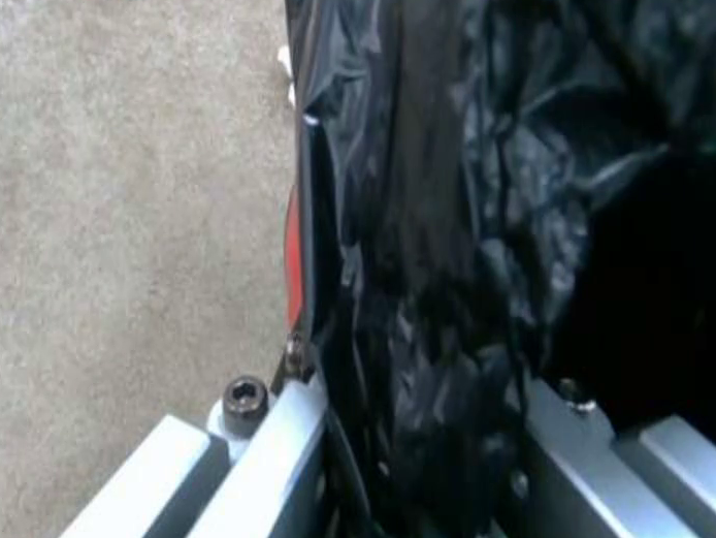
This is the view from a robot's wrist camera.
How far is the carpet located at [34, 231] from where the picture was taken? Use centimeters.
41.5 cm.

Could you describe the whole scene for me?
Crinkled, glossy black plastic fills the middle and right of the view, with silver gripper fingers and bolts along the bottom edge. To the left is a plain beige, speckled floor that looks like carpet. A sliver of something red and a few small bits of white peek out beside the plastic's left edge.

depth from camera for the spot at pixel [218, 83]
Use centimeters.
54.0 cm.

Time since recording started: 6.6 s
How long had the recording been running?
6.6 seconds

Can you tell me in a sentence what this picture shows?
A metallic gripper is holding or pressed up against shiny black plastic, which looks like a bag, above a beige speckled floor.

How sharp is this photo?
It's rather soft and slightly blurry overall.

